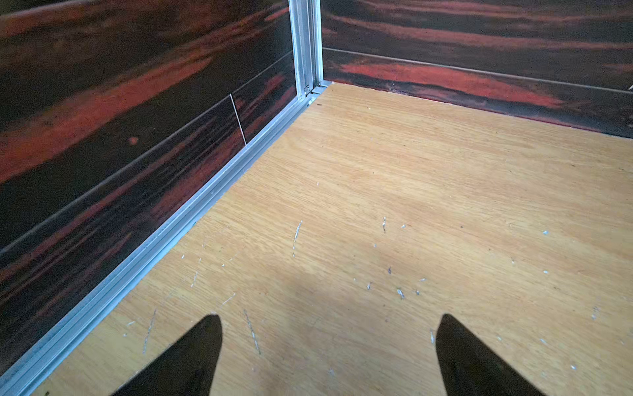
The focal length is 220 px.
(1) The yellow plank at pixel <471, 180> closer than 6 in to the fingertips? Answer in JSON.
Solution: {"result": false}
